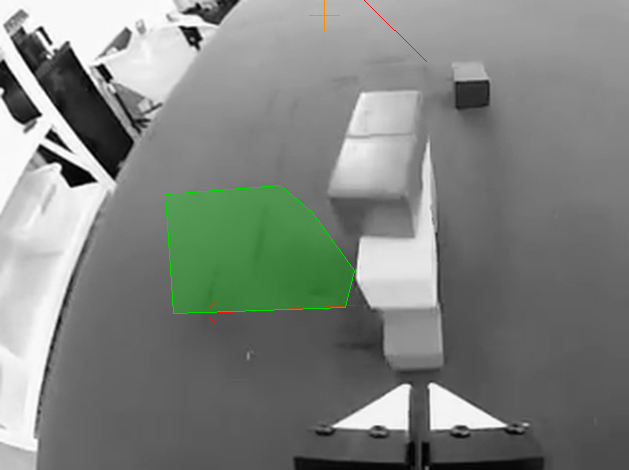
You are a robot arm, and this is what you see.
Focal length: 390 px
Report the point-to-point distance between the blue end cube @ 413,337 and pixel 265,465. That's roughly 0.123 m.
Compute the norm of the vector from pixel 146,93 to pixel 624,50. 1.377 m
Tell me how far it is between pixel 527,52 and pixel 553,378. Looks like 0.334 m.
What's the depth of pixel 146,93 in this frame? It's about 1.252 m away.
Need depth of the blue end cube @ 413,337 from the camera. Maybe 0.191 m.
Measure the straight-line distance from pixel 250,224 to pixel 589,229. Around 0.254 m.
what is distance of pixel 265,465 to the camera That's 0.209 m.
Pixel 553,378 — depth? Depth: 0.180 m.
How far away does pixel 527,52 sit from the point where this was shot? Around 0.339 m.
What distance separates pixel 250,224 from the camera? 0.313 m.
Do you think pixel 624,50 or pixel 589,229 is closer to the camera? Should be pixel 589,229.
